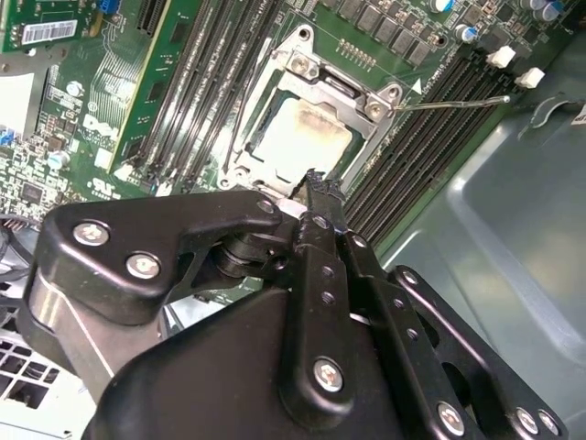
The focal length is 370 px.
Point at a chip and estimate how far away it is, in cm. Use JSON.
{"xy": [31, 192], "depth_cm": 22.4}
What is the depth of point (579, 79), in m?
0.17
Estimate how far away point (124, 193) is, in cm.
22.6
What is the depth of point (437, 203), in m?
0.23
